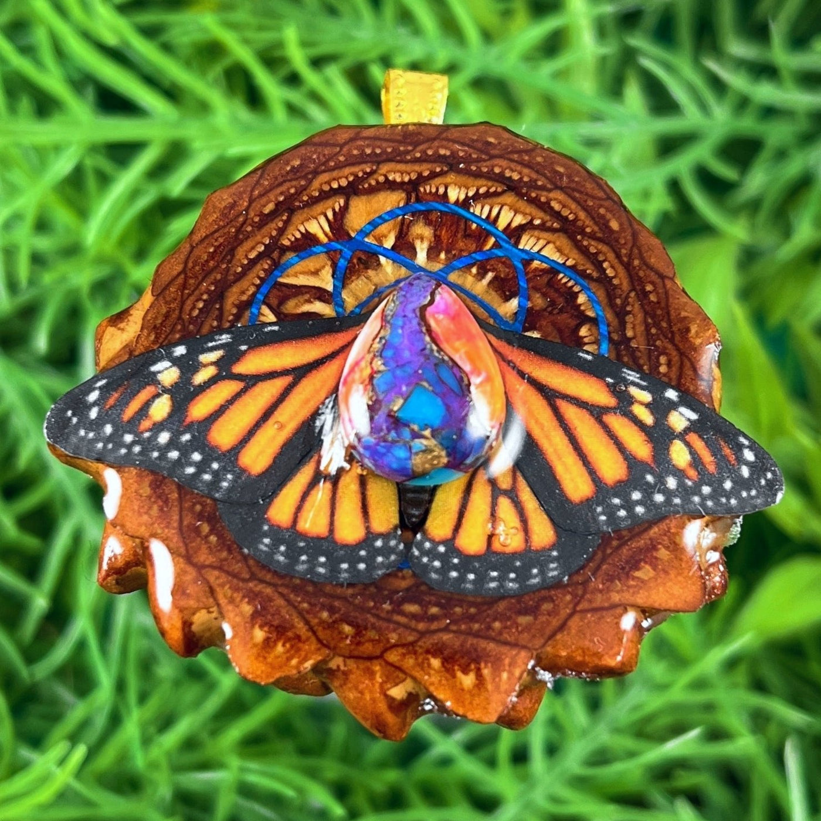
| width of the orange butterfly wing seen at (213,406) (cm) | 1.3 |
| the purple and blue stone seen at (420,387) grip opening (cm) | 1.3 |
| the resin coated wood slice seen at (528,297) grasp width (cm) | 5.2 |
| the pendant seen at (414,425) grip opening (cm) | 5.6 |
